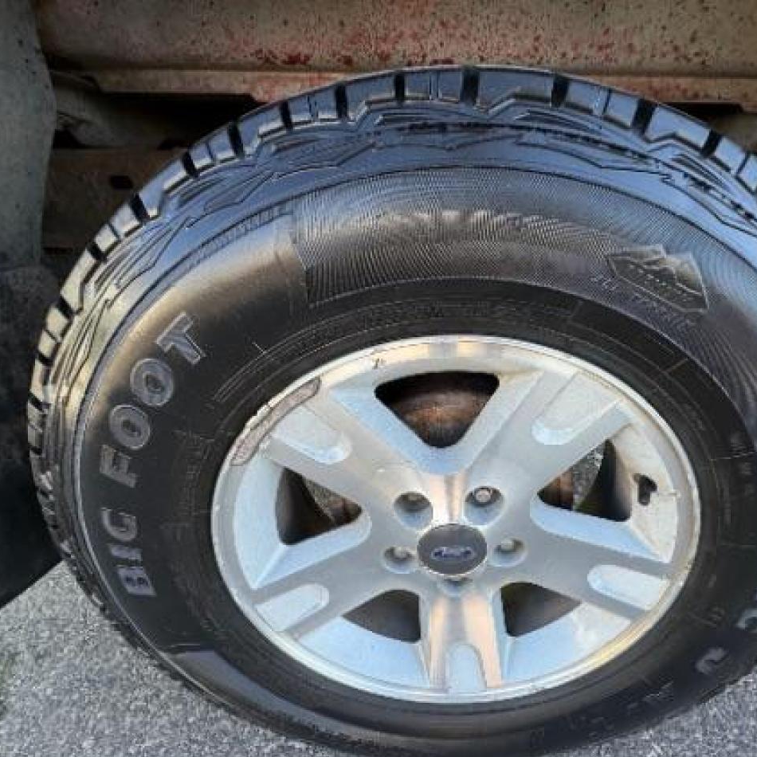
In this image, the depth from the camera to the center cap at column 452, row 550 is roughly 88.5 cm.
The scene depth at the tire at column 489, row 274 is 75.5 cm.
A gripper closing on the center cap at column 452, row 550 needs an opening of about 6.2 cm.
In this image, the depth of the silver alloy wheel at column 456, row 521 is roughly 87.2 cm.
